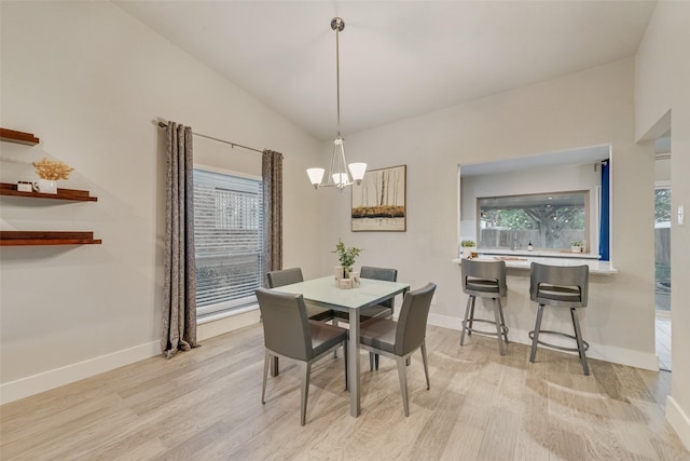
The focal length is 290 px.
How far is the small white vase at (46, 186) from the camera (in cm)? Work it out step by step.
Edges: (34, 185), (57, 187)
Physical span ≈ 18.2 cm
Span in the image = √((57 - 34)² + (187 - 185)²) = 23 px
Depth = focal length × physical span / span in the image = 290 × 18.2 / 23 = 229.5 cm
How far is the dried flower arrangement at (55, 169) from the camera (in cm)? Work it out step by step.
Edges: (32, 163), (72, 171)
Physical span ≈ 31.9 cm
Span in the image = √((72 - 32)² + (171 - 163)²) = 41 px
Depth = focal length × physical span / span in the image = 290 × 31.9 / 41 = 225.6 cm
